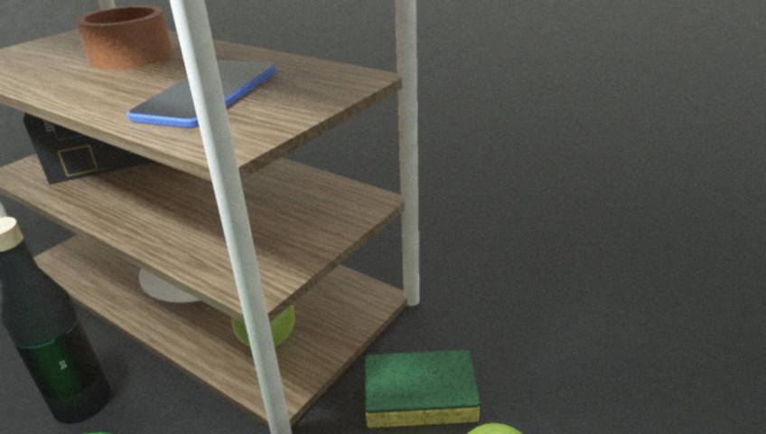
In terms of distance from the camera, by what margin does pixel (131, 0) exceed the sponge at (420, 389)?
Answer:
1850 millimeters
I'm checking: the bottle at (48, 333) further than 1200 millimeters from the camera?
Answer:
nope
how far is it the sponge at (420, 389) to the phone at (181, 101)
Answer:
366 millimeters
Give me the depth of the phone at (181, 101).
Answer:
524 millimeters
Pixel (350, 318) vs pixel (360, 18): is the first one farther from the camera?
Answer:
nope
Give me the range from the camera to pixel (82, 74).
Answer:
630 millimeters
Work out how far pixel (169, 129) is from the camera's viewpoint.
Answer:
491 millimeters
Estimate depth: pixel (222, 363).
Answer:
652 millimeters
